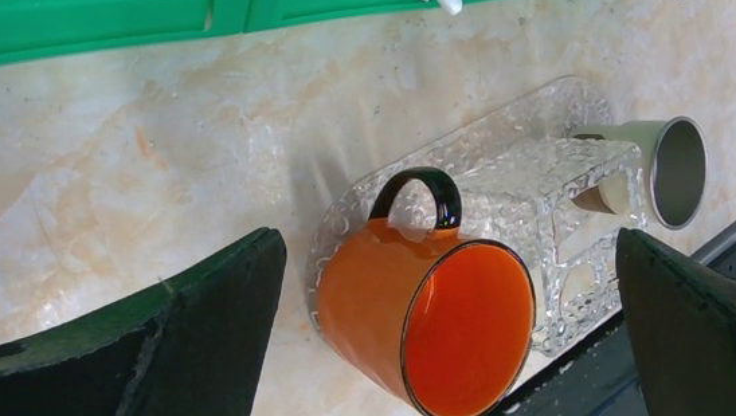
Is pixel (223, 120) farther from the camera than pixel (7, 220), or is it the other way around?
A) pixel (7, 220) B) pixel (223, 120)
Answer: B
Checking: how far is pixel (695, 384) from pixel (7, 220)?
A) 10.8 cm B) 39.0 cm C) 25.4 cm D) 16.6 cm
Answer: C
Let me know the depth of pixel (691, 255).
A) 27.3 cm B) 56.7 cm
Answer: B
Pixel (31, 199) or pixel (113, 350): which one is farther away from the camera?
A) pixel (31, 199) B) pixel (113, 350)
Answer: A
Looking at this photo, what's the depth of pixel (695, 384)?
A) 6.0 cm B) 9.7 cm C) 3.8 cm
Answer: B
